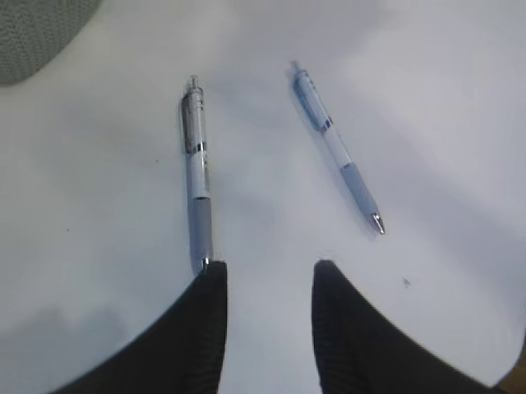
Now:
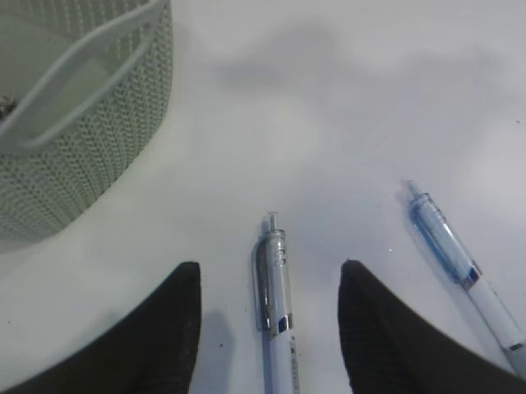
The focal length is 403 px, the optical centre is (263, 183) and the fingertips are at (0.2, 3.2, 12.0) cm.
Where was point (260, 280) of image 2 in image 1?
[184, 121]
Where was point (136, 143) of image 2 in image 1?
[76, 20]
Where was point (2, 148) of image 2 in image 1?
out of view
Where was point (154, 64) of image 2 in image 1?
out of view
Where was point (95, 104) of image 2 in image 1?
out of view
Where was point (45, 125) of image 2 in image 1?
out of view
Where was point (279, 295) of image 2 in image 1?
[197, 129]
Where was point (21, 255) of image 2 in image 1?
out of view
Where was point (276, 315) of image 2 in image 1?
[195, 142]
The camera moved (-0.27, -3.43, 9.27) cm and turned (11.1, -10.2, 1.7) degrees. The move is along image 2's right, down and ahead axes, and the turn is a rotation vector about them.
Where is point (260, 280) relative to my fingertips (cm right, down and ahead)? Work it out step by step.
In image 1: (184, 121)
Lens distortion: small
Corrected for the turn = (184, 121) rotated by (-11.1, 10.2, -1.7) degrees = (257, 201)
Parallax in y = 201 − 280 = -79 px
Pixels from centre = 201 − 183 = 18 px
Depth = (focal length × move down − pixels from centre × move ahead) / parallax = (403 × (-3.43) − 18 × 9.27) / (-79) = (-1382.29 − 166.86) / (-79) = -1549.15 / (-79) = 19.6 cm
Right of the camera = (x − centre x) × depth / focal length = (260 − 263) × 19.6 / 403 = -0.1 cm
Down from the camera = (y − centre y) × depth / focal length = (280 − 183) × 19.6 / 403 = 4.7 cm
From the fingertips = (right, down, depth) − fingertips = (-0.1, 4.7, 19.6) − (0.2, 3.2, 12.0) = (-0.3, 1.5, 7.6) cm
Between the fingers? no
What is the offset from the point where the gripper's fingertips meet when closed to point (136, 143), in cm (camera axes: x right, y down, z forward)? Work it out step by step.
In image 1: (76, 20)
Lens distortion: too large to triangulate
Estimated depth ≈ 21.4 cm
Right of the camera = (x − centre x) × depth / focal length = (136 − 263) × 21.4 / 403 = -6.7 cm
Down from the camera = (y − centre y) × depth / focal length = (143 − 183) × 21.4 / 403 = -2.1 cm
From the fingertips = (right, down, depth) − fingertips = (-6.7, -2.1, 21.4) − (0.2, 3.2, 12.0) = (-6.9, -5.3, 9.4) cm
Between the fingers? no
